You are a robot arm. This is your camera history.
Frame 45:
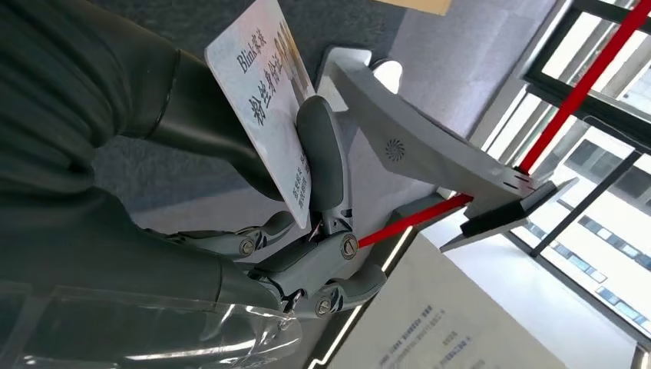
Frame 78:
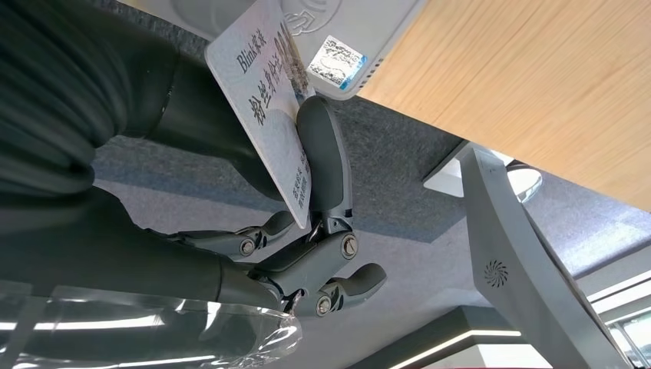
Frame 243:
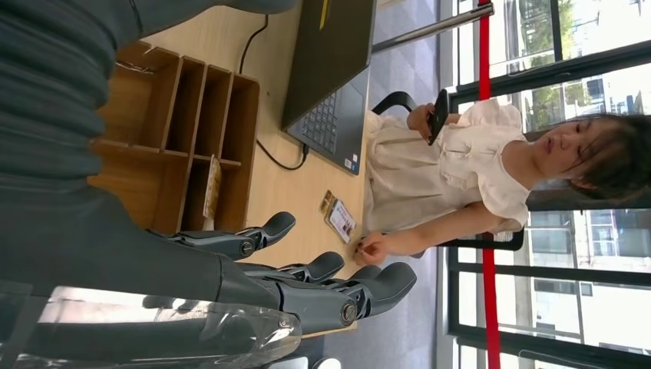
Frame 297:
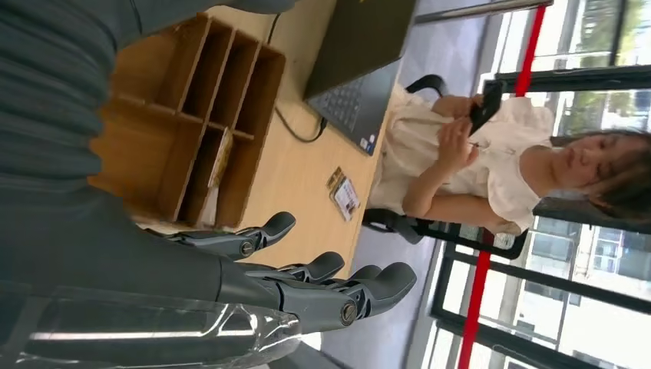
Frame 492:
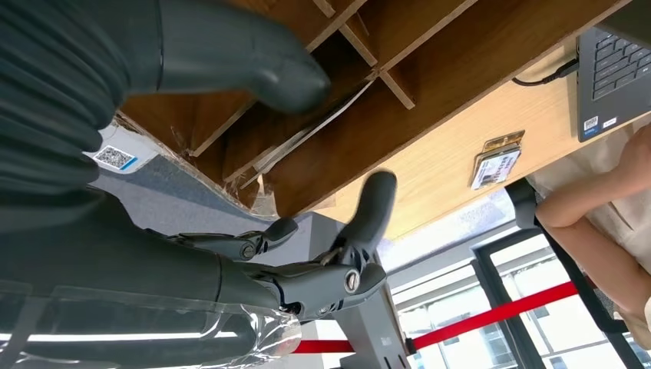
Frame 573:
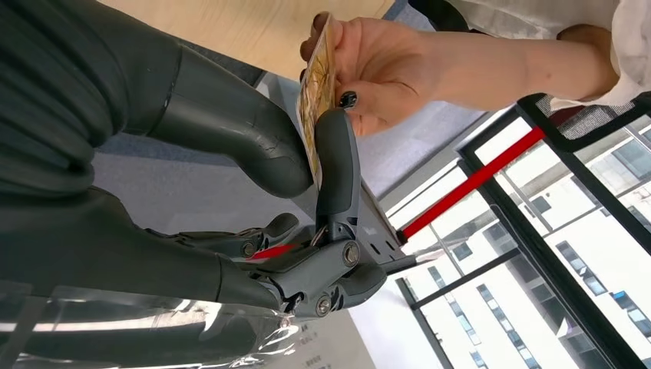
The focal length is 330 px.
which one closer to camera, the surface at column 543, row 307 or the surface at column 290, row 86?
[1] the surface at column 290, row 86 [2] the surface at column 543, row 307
1
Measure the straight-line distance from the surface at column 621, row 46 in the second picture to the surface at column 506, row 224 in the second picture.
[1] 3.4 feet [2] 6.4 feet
1
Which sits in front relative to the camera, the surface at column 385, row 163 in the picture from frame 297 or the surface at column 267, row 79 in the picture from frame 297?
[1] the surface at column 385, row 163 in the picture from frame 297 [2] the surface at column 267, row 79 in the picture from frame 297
2
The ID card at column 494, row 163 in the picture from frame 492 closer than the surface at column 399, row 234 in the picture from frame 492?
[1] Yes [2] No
1
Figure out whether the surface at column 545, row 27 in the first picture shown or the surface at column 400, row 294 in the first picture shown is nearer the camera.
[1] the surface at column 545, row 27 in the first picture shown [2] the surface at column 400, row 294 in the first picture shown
1
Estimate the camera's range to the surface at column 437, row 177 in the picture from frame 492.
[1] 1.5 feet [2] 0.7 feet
1
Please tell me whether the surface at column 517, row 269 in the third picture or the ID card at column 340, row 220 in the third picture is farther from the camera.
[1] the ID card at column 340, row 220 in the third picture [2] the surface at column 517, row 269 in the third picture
2
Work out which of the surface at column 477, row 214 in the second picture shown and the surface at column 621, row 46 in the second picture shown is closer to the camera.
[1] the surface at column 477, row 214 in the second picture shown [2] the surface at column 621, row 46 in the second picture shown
2
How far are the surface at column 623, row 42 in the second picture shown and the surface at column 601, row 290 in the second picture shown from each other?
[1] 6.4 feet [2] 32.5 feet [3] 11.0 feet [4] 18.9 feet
3
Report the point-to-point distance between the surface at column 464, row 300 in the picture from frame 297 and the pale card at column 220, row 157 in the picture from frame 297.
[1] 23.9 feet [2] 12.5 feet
2
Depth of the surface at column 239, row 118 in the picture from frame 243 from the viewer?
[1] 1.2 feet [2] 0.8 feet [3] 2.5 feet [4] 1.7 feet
1
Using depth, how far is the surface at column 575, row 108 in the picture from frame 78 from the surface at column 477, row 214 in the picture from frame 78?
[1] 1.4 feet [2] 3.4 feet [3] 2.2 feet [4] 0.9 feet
2
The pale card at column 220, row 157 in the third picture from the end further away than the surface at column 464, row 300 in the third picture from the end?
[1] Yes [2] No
2
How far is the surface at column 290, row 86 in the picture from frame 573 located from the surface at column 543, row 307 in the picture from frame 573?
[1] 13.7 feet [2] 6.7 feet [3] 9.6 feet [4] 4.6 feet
3
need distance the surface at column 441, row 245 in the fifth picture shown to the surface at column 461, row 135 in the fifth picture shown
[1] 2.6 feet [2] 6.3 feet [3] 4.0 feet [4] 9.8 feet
4
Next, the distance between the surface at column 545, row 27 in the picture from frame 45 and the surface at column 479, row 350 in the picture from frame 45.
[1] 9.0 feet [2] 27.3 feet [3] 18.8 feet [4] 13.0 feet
1
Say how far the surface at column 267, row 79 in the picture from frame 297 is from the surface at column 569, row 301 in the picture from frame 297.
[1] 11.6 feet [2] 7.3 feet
1
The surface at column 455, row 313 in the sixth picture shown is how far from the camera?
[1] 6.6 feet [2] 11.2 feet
2
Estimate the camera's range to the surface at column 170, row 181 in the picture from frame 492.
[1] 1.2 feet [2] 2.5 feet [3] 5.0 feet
3
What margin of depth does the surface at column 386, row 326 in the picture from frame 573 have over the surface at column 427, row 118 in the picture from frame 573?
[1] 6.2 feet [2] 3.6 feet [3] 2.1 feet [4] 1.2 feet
3
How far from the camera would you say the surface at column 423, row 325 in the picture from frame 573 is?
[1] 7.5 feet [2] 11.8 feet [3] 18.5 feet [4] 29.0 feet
2
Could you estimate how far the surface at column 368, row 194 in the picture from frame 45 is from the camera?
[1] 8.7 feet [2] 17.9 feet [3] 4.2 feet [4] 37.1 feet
1
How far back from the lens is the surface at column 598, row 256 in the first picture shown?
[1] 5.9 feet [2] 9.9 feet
2
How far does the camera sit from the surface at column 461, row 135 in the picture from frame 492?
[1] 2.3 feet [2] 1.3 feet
2
